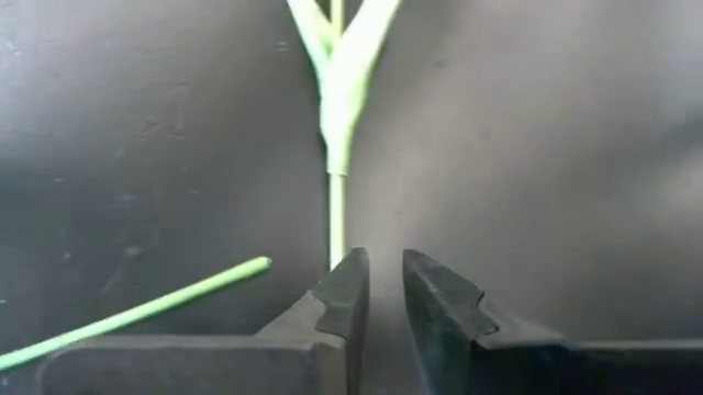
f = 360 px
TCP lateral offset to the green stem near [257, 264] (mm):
left by 48
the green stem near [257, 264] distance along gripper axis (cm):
2.4
